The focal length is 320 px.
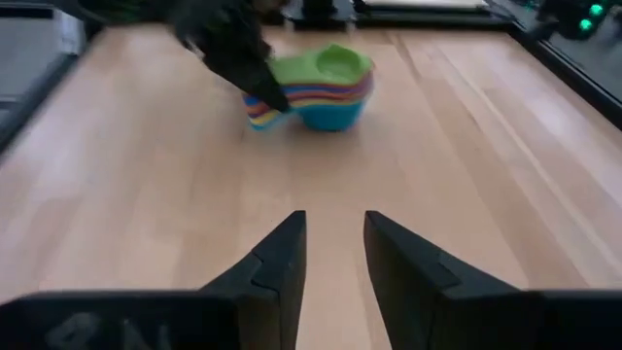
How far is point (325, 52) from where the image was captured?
341mm

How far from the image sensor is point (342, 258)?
26.4 centimetres

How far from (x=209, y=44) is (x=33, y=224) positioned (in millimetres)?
215

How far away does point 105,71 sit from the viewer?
43.2 centimetres

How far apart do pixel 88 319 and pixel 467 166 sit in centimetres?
37.5

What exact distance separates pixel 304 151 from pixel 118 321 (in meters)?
0.316

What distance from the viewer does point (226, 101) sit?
1.317 feet

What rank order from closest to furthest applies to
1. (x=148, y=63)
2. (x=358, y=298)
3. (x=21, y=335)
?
(x=21, y=335), (x=358, y=298), (x=148, y=63)

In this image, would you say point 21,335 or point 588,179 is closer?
point 21,335

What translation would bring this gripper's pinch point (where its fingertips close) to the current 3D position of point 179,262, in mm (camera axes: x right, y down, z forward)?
(-114, 54, 142)

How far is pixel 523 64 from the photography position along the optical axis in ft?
1.712

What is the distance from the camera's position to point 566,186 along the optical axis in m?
0.339

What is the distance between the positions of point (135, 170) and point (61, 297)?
0.315 meters

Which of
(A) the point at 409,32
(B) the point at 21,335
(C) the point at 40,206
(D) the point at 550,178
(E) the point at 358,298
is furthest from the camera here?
(A) the point at 409,32

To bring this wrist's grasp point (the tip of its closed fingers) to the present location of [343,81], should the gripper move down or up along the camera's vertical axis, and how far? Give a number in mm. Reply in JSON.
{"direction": "up", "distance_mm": 112}

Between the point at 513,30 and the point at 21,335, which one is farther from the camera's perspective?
the point at 513,30

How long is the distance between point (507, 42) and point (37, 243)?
73.8 centimetres

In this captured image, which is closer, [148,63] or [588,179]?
[588,179]

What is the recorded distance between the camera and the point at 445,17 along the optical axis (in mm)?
600

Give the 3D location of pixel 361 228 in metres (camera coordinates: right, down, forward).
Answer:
(0.047, 0.051, 0.285)

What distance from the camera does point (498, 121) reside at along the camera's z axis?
1.351ft

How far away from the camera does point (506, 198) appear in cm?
32.1

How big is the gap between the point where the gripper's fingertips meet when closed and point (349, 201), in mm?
198

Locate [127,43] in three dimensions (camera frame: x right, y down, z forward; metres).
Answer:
(-0.282, -0.202, 0.488)

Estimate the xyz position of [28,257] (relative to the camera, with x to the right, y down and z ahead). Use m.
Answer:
(-0.220, 0.067, 0.246)

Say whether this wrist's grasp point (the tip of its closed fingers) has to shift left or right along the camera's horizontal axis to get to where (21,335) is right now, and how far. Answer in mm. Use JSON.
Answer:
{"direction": "left", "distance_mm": 43}

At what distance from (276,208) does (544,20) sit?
63.8 centimetres
